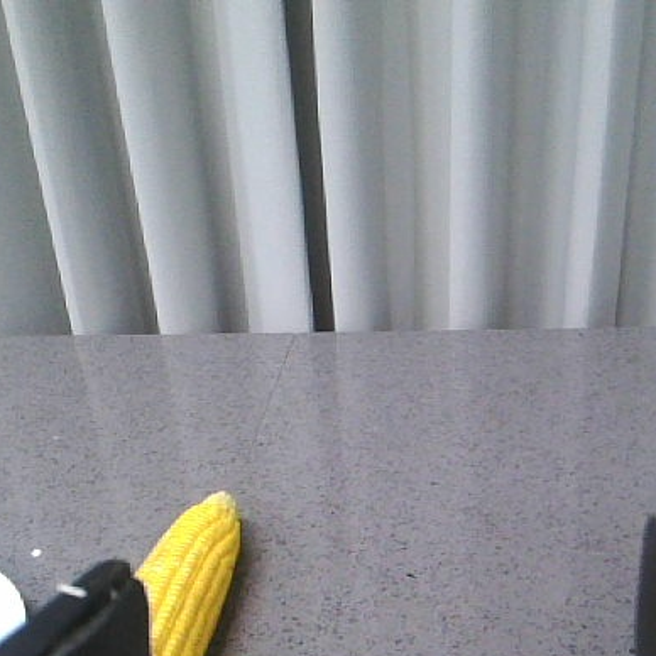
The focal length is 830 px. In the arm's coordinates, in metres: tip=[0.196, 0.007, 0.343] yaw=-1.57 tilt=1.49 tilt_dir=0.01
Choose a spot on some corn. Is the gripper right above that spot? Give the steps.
Corn: at (186, 574)
Spot straight below the gripper: below the image
Gap right in the image ≈ -0.120 m
Gap up in the image ≈ 0.251 m
Image right, in the arm's axes = (cos(yaw), sin(yaw)) = (cos(-1.57), sin(-1.57)) = (0.001, -1.000)
Image up, in the arm's axes = (-sin(yaw), cos(yaw)) = (1.000, 0.001)
Move = gap right × image right + gap up × image up = -0.120 × (0.001, -1.000) + 0.251 × (1.000, 0.001) = (0.251, 0.120) m
New position = tip + move = (0.196, 0.007) + (0.251, 0.120) = (0.447, 0.127) m
Length of the move = √(0.251² + 0.120²) = 0.278 m
Lined up (within 0.02 m)? 0.278 ≥ 0.02, so no
